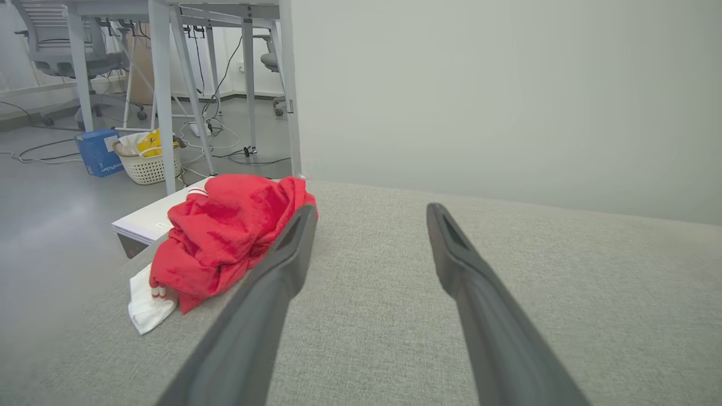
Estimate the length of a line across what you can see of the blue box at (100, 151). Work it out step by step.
True size: about 21.8 cm
Opposite edges: (95, 131), (106, 175)
Apparent size = sqrt((106 - 95)^2 + (175 - 131)^2) = 45 px
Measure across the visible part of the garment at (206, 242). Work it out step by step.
True size: about 14.6 cm
Opposite edges: (162, 286), (271, 180)
Apparent size = sqrt((271 - 162)^2 + (286 - 180)^2) = 152 px
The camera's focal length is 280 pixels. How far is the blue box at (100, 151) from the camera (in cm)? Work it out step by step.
Depth = focal length * true size / apparent size = 280 * 21.8 / 45 = 135.6 cm
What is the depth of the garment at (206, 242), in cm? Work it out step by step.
Depth = focal length * true size / apparent size = 280 * 14.6 / 152 = 26.9 cm
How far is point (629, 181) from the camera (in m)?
0.613
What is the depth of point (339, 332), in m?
0.237
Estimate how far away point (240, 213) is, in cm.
29.0
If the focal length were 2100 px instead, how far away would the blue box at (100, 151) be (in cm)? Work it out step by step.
Depth = focal length * true size / apparent size = 2100 * 21.8 / 45 = 1017.3 cm
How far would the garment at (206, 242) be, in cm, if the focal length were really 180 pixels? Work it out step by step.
Depth = focal length * true size / apparent size = 180 * 14.6 / 152 = 17.3 cm
